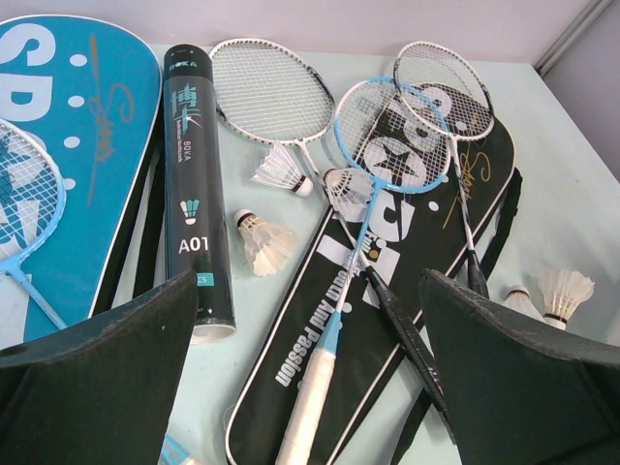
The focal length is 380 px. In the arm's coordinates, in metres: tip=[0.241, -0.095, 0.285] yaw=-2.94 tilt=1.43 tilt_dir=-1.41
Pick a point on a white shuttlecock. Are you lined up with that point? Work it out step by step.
White shuttlecock: pixel (269, 242)
Going straight down, the gripper lands at: (249, 387)
Error right in the picture ~ 0.006 m
Error up in the picture ~ 0.140 m
Picture right, in the arm's axes = (cos(yaw), sin(yaw)) = (cos(-2.94), sin(-2.94)) = (-0.980, -0.200)
Picture up, in the arm's axes = (-sin(yaw), cos(yaw)) = (0.200, -0.980)
Move = error right * picture right + error up * picture up = 0.006 * (-0.980, -0.200) + 0.140 * (0.200, -0.980) = (0.022, -0.138) m
Goal = tip + move = (0.241, -0.095) + (0.022, -0.138) = (0.263, -0.233) m
Distance to move = sqrt(0.022**2 + (-0.138)**2) = 0.140 m
Lined up (within 0.02 m)? 0.140 >= 0.02, so no
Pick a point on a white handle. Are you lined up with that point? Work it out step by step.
White handle: pixel (302, 426)
Going straight down, the gripper lands at: (249, 387)
Error right in the picture ~ 0.048 m
Error up in the picture ~ -0.035 m
Picture right, in the arm's axes = (cos(yaw), sin(yaw)) = (cos(-2.94), sin(-2.94)) = (-0.980, -0.200)
Picture up, in the arm's axes = (-sin(yaw), cos(yaw)) = (0.200, -0.980)
Move = error right * picture right + error up * picture up = 0.048 * (-0.980, -0.200) + (-0.035) * (0.200, -0.980) = (-0.054, 0.025) m
Goal = tip + move = (0.241, -0.095) + (-0.054, 0.025) = (0.187, -0.070) m
Distance to move = sqrt((-0.054)**2 + 0.025**2) = 0.060 m
Lined up (within 0.02 m)? 0.060 >= 0.02, so no
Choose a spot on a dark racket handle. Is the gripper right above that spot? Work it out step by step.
Dark racket handle: pixel (410, 338)
Going straight down, the gripper lands at: (249, 387)
Error right in the picture ~ 0.173 m
Error up in the picture ~ 0.056 m
Picture right, in the arm's axes = (cos(yaw), sin(yaw)) = (cos(-2.94), sin(-2.94)) = (-0.980, -0.200)
Picture up, in the arm's axes = (-sin(yaw), cos(yaw)) = (0.200, -0.980)
Move = error right * picture right + error up * picture up = 0.173 * (-0.980, -0.200) + 0.056 * (0.200, -0.980) = (-0.158, -0.089) m
Goal = tip + move = (0.241, -0.095) + (-0.158, -0.089) = (0.083, -0.184) m
Distance to move = sqrt((-0.158)**2 + (-0.089)**2) = 0.181 m
Lined up (within 0.02 m)? 0.181 >= 0.02, so no
